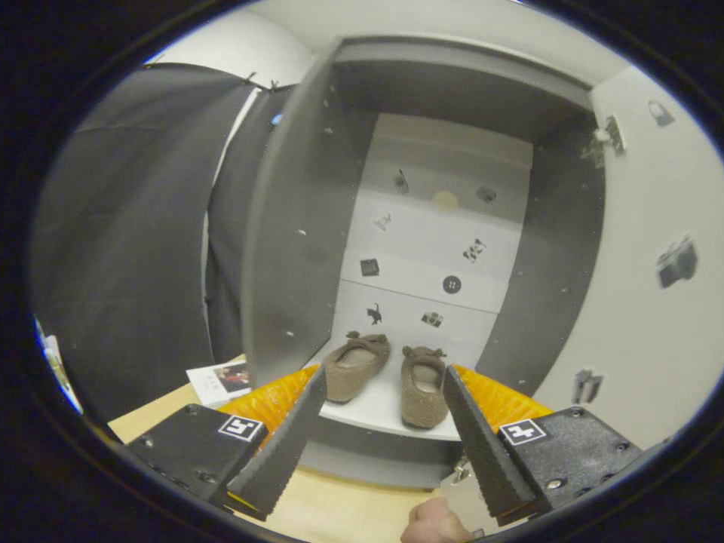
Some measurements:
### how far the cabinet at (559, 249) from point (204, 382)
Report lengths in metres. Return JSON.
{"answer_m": 0.855}

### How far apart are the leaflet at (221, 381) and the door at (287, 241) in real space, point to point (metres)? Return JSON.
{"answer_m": 0.562}

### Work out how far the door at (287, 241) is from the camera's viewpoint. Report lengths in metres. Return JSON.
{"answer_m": 0.286}

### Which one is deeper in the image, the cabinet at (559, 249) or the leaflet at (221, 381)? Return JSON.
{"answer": "leaflet"}

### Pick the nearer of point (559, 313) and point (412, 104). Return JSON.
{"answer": "point (559, 313)"}

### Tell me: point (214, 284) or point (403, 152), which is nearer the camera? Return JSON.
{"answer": "point (403, 152)"}

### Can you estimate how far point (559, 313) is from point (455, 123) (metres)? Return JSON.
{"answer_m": 0.493}

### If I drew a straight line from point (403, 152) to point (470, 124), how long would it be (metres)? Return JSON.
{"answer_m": 0.180}

